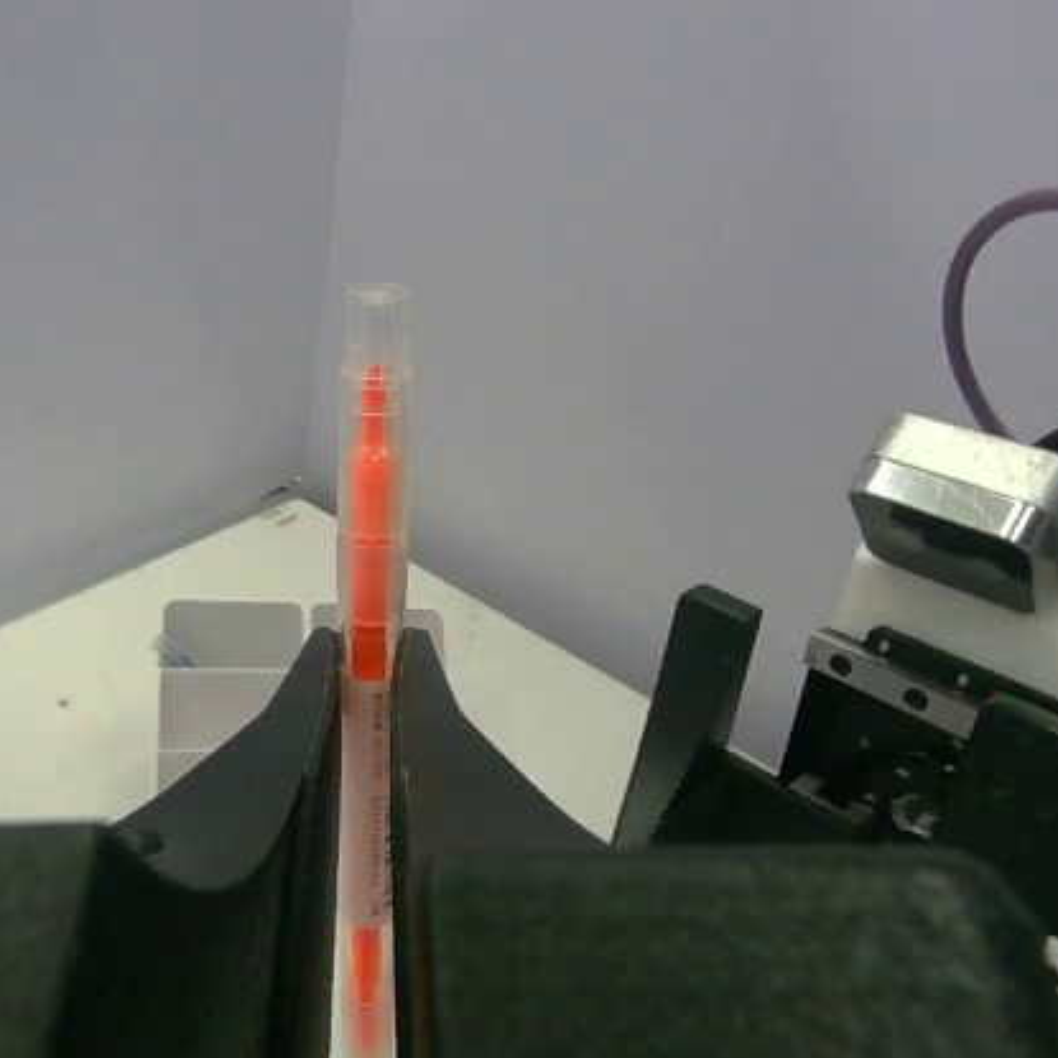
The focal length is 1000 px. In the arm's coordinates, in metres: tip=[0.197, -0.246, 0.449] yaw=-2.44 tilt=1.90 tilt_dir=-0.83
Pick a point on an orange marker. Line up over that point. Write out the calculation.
Orange marker: at (373, 490)
Spot straight below the gripper: (363, 699)
Gap right in the picture ~ -0.002 m
Gap up in the picture ~ 0.001 m
Picture right, in the arm's axes = (cos(yaw), sin(yaw)) = (cos(-2.44), sin(-2.44)) = (-0.764, -0.645)
Picture up, in the arm's axes = (-sin(yaw), cos(yaw)) = (0.645, -0.764)
Move = gap right * picture right + gap up * picture up = -0.002 * (-0.764, -0.645) + 0.001 * (0.645, -0.764) = (0.002, 0.001) m
Target = tip + move = (0.197, -0.246) + (0.002, 0.001) = (0.199, -0.245) m
Length of the move = sqrt(0.002**2 + 0.001**2) = 0.002 m
Lined up before the move (within 0.02 m)? 0.002 < 0.02, so yes
